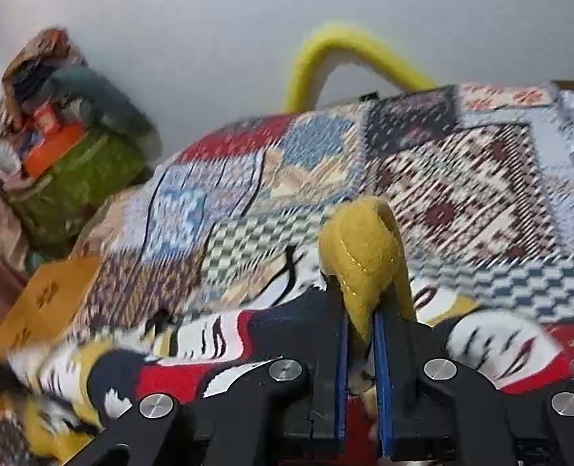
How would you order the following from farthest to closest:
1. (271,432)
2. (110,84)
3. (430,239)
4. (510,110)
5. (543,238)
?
(110,84) > (510,110) > (430,239) > (543,238) > (271,432)

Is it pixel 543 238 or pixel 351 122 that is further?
pixel 351 122

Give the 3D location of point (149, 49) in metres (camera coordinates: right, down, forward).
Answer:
(-0.560, -0.689, 1.430)

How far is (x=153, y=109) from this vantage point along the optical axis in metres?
1.616

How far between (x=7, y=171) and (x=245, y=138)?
1471 millimetres

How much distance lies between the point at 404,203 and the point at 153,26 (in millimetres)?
1328

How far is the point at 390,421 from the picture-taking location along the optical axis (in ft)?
0.231

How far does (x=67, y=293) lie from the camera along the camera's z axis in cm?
79.9

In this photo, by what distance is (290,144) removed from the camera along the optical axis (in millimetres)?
652

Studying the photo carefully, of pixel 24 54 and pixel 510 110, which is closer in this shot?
pixel 510 110

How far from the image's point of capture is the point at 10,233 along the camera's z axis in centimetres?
161.5

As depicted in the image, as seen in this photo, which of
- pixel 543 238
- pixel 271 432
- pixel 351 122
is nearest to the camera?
pixel 271 432

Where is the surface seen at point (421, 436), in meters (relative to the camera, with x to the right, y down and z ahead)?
(0.023, 0.038, 0.067)

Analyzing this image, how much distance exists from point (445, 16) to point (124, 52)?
3.995ft

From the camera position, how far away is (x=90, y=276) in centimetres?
80.7

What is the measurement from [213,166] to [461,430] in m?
0.680

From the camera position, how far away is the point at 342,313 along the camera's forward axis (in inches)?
3.96

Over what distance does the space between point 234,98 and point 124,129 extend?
51.0 centimetres

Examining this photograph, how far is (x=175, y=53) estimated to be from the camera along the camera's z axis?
4.646 ft

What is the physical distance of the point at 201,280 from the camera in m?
0.534

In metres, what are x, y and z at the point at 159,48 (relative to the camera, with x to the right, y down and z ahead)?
(-0.513, -0.683, 1.416)

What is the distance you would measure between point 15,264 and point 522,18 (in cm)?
219.2

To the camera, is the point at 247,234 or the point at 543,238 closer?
the point at 543,238
